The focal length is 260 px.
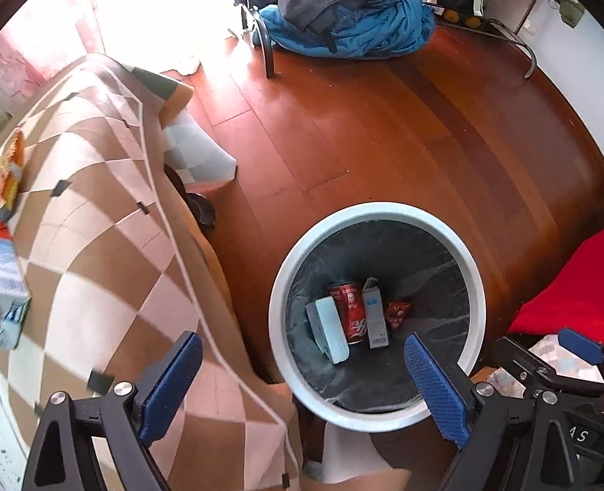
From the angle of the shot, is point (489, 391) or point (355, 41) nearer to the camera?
point (489, 391)

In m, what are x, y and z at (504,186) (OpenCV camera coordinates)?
(0.585, -0.179, 0.586)

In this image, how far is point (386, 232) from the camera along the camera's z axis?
313 millimetres

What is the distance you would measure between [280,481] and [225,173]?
22.36 inches

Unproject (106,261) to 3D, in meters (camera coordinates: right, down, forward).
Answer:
(-0.107, 0.007, 0.115)

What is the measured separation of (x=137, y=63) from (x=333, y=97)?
651mm

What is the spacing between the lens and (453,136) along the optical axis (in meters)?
0.627

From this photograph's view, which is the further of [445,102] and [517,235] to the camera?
[445,102]

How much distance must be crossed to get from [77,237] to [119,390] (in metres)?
0.091

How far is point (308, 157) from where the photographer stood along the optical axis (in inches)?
23.77

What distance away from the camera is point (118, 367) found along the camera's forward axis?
3.57 inches

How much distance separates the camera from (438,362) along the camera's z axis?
0.080 m

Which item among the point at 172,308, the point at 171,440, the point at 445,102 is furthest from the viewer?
the point at 445,102

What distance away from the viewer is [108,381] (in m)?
0.084

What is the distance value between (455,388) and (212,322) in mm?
192

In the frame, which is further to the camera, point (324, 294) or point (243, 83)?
point (243, 83)

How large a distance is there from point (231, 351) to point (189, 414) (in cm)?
10.1

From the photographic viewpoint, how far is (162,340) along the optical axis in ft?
0.427

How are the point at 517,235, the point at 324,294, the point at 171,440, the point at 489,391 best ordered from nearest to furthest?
the point at 489,391, the point at 171,440, the point at 324,294, the point at 517,235

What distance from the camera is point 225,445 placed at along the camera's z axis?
11.3 cm

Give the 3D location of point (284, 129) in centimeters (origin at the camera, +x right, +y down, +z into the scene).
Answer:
(-4.4, -29.5, 62.7)

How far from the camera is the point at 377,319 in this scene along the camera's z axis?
440 mm

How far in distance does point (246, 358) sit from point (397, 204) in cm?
22.3
